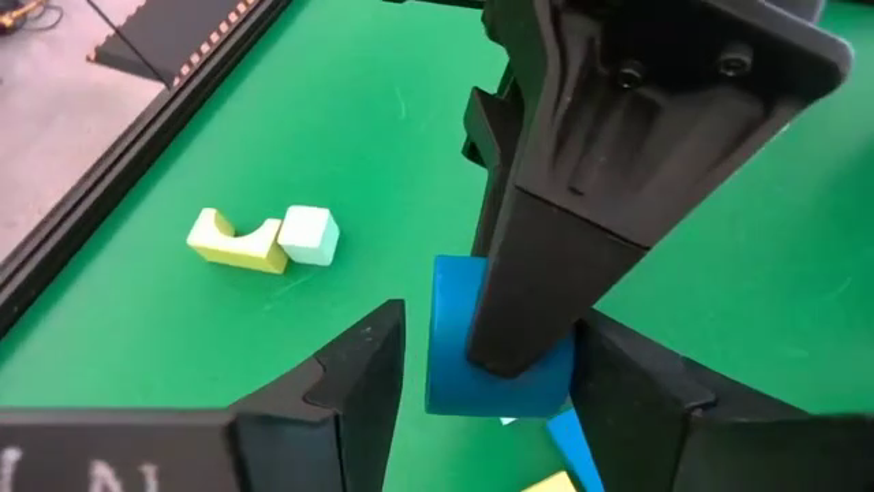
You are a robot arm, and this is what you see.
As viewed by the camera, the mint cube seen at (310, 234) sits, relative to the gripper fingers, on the left.
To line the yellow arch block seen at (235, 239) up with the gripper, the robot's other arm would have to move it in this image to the right.
